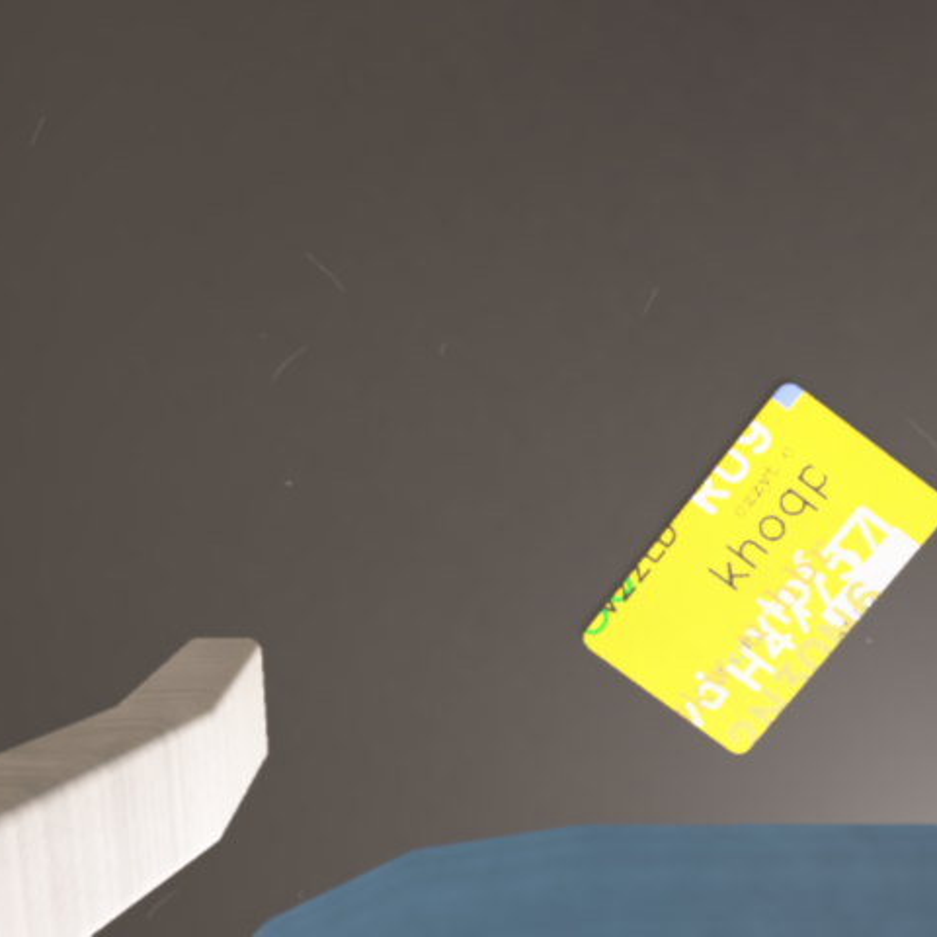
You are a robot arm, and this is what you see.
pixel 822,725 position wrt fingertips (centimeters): right: 6.2, down: 6.9, forward: 15.5
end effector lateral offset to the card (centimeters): right: 4.6
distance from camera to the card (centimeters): 31.1
